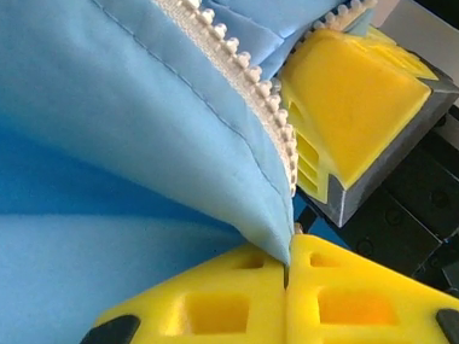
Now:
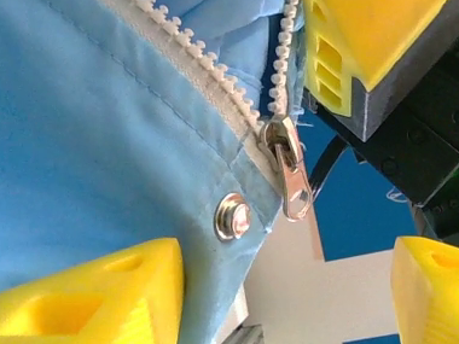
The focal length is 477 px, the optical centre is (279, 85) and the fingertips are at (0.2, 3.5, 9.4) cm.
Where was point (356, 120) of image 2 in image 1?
[332, 208]
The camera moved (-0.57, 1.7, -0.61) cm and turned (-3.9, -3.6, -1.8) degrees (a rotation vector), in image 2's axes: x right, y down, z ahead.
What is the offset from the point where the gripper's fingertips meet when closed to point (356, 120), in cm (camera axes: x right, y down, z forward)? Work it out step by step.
Match in image 1: (332, 208)
Lens distortion: small
Without the rotation = (332, 208) rotated by (3.9, 3.6, 1.8) degrees = (358, 177)
Disparity in y = 177 - 120 = 57 px
Pixels from centre = 177 - 85 = 92 px
Depth = (focal length * move down - pixels from centre * move ahead) / disparity = (477 * 1.7 - 92 * (-0.61)) / 57 = (810.9 - (-56.12)) / 57 = 867.02 / 57 = 15.2 cm
Right of the camera = (x - centre x) * depth / focal length = (356 - 279) * 15.2 / 477 = 2.5 cm
Down from the camera = (y - centre y) * depth / focal length = (120 - 85) * 15.2 / 477 = 1.1 cm
From the fingertips = (right, down, depth) - fingertips = (2.5, 1.1, 15.2) - (0.2, 3.5, 9.4) = (2.3, -2.4, 5.8) cm
Is that point where the fingertips would close? no
